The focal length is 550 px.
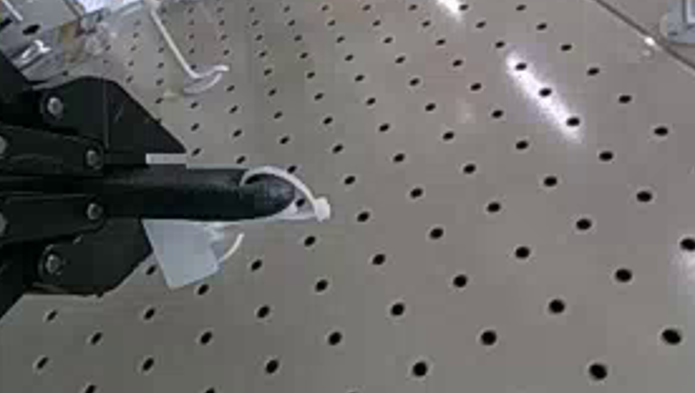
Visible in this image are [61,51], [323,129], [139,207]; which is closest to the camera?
[139,207]

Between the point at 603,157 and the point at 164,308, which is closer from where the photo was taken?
the point at 603,157

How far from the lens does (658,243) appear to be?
0.207 m

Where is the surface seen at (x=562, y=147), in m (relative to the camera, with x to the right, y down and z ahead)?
(0.105, -0.024, 0.257)

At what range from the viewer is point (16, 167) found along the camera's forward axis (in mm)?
110

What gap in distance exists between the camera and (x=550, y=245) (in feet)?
0.736

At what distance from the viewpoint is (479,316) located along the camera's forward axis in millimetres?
216

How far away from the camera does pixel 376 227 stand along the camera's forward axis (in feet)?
0.877

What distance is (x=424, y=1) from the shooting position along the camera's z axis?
15.52 inches

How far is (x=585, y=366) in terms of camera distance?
18.8 cm

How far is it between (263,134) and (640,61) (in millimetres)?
225

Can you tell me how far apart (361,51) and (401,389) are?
0.795 feet

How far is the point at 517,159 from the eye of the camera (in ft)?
0.858

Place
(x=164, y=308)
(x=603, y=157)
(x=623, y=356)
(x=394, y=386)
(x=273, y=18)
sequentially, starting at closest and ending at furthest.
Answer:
1. (x=623, y=356)
2. (x=394, y=386)
3. (x=603, y=157)
4. (x=164, y=308)
5. (x=273, y=18)

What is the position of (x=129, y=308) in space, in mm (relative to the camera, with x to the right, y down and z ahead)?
(-110, 57, 293)

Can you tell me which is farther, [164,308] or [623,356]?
[164,308]

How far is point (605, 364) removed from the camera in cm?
18.6

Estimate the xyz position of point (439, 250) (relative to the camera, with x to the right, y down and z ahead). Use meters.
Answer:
(0.042, 0.024, 0.244)

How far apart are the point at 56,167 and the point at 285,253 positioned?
6.51 inches

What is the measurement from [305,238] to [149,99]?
0.761 ft

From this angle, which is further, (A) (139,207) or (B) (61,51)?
(B) (61,51)

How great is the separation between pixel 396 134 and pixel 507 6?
5.17 inches

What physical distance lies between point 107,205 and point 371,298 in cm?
13.4
